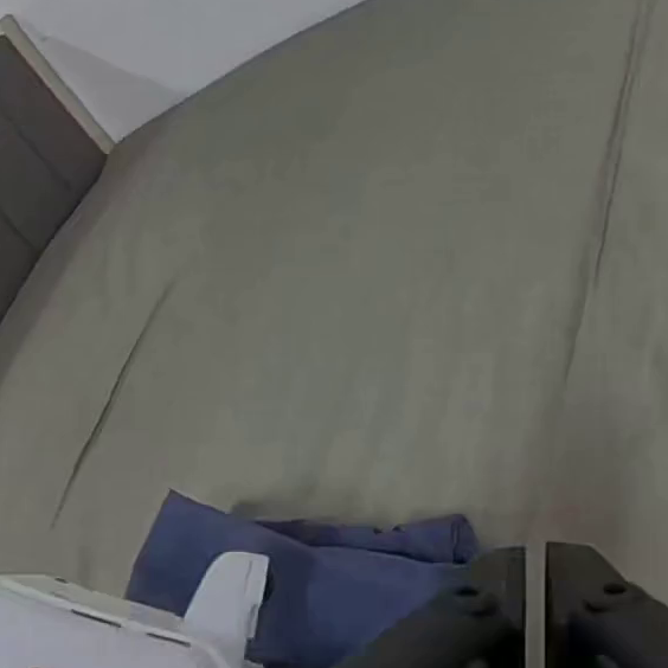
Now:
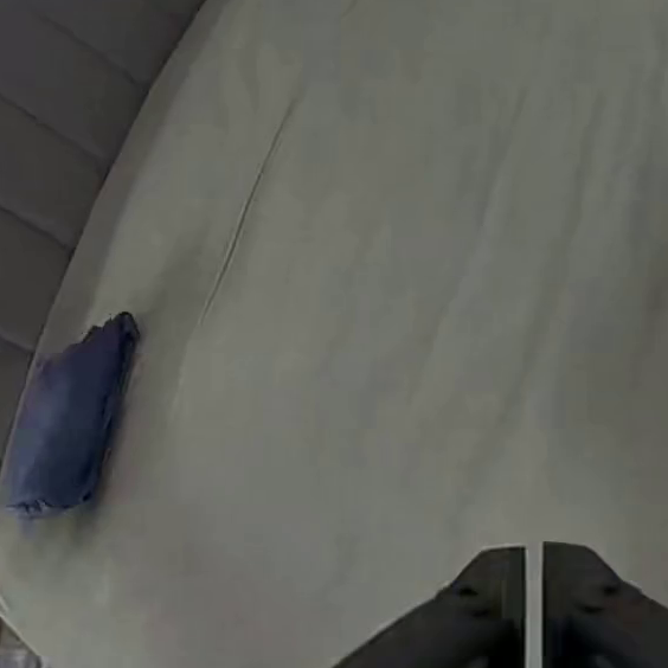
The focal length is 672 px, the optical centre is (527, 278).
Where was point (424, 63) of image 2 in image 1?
[261, 279]
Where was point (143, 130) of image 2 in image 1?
[34, 290]
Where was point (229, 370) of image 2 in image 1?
[95, 501]
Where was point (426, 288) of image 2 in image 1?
[241, 450]
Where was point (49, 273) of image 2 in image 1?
out of view
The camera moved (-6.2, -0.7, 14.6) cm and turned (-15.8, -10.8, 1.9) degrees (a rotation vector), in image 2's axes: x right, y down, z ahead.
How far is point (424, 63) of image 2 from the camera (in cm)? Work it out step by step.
Same point in image 1: (261, 279)
Lens distortion: too large to triangulate
Depth: about 45.5 cm
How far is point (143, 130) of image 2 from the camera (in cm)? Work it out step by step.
Same point in image 1: (34, 290)
Lens distortion: too large to triangulate
Depth: about 87.3 cm
